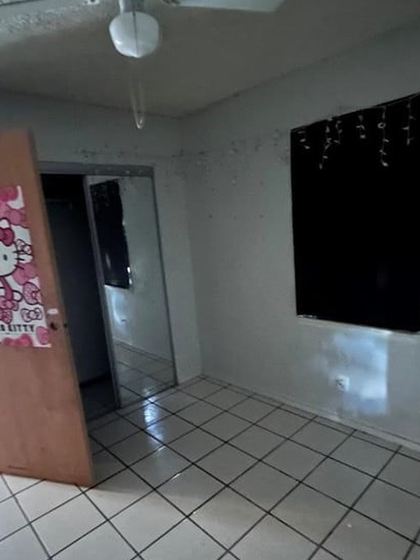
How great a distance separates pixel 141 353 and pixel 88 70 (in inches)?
94.7

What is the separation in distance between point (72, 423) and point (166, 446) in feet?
2.31

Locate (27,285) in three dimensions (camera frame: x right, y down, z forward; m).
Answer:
(-0.98, 0.04, 1.92)

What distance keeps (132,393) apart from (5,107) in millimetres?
2339

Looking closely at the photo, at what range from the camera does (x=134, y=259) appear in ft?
11.0

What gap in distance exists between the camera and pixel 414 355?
6.83 feet

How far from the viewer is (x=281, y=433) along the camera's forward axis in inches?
95.5

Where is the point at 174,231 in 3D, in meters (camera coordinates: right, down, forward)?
(-0.32, -0.42, 3.26)

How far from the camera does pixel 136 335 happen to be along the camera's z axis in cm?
359

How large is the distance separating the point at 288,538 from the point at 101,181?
2.86m

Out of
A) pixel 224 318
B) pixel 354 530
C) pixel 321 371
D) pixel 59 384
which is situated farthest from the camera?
pixel 224 318

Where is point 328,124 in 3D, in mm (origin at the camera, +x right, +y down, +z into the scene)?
(727, -938, 2256)

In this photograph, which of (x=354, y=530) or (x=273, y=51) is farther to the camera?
(x=273, y=51)

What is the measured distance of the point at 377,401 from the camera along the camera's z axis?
229cm

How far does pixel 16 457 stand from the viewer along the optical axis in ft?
7.07

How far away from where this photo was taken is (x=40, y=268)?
1.88 metres

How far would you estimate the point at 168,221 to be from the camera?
3211mm

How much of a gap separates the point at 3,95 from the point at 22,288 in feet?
4.45

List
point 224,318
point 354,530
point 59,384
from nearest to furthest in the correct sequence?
point 354,530 → point 59,384 → point 224,318

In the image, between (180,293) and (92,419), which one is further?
(180,293)

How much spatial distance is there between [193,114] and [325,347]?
219cm

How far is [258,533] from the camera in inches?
64.2
